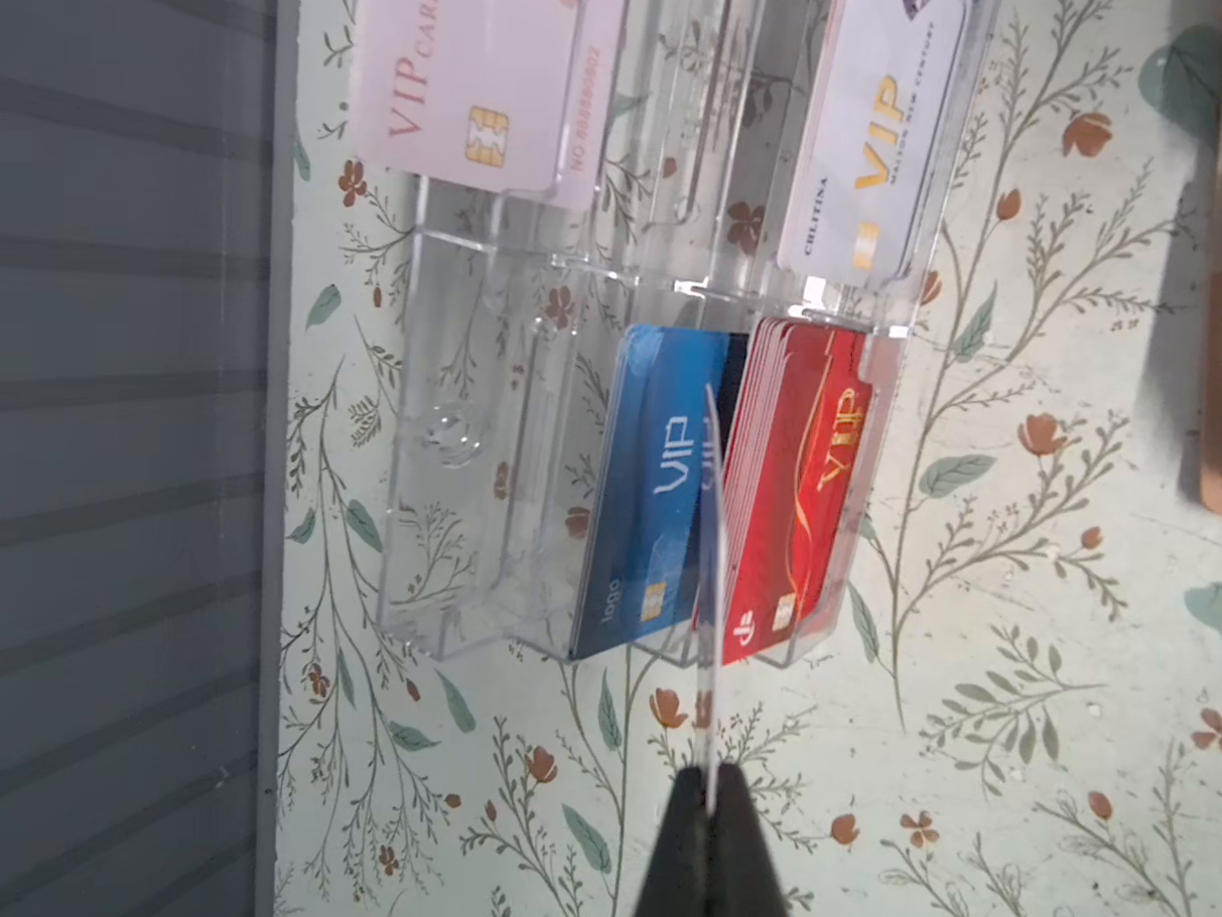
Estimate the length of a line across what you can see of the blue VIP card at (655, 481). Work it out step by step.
Actual span ≈ 8.6 cm
Endpoints: (632, 639), (679, 328)
Span in the image = √((679 − 632)² + (639 − 328)²) = 315 px
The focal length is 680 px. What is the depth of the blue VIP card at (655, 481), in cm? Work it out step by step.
Depth = focal length × actual span / span in the image = 680 × 8.6 / 315 = 18.6 cm
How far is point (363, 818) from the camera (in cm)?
35.4
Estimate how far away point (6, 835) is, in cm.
31.8
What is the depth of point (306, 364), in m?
0.334
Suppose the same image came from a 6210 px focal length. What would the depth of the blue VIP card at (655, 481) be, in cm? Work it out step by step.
Depth = focal length × actual span / span in the image = 6210 × 8.6 / 315 = 169.5 cm
